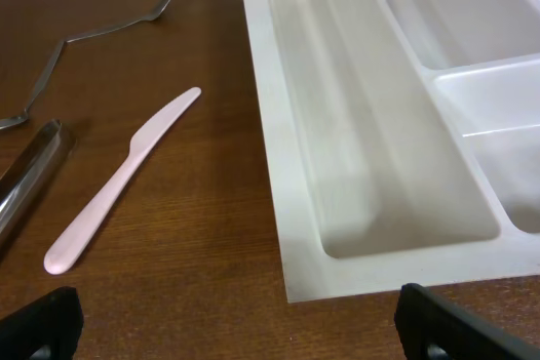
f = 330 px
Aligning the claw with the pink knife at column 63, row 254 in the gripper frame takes 11.5cm left and 6.3cm down.
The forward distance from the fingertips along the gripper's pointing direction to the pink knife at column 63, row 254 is 10.2cm.
